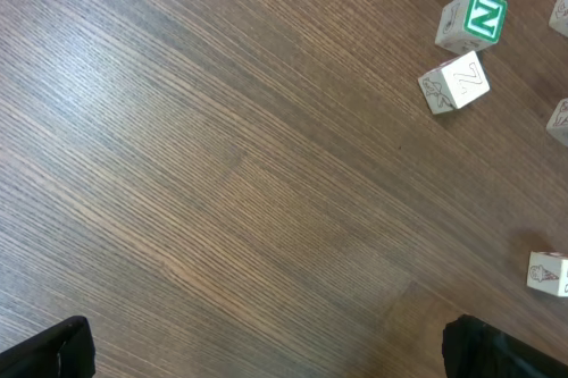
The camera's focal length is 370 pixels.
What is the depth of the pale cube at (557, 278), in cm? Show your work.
Real span ≈ 3.3 cm
Endpoints: (555, 296), (562, 254)
Span in pixels = √((562 − 555)² + (296 − 254)²) = 43 px
Distance from the camera = focal length × real span / span in pixels = 370 × 3.3 / 43 = 28.4 cm
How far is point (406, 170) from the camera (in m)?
0.281
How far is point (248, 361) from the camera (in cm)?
26.7
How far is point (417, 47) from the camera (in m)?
0.274
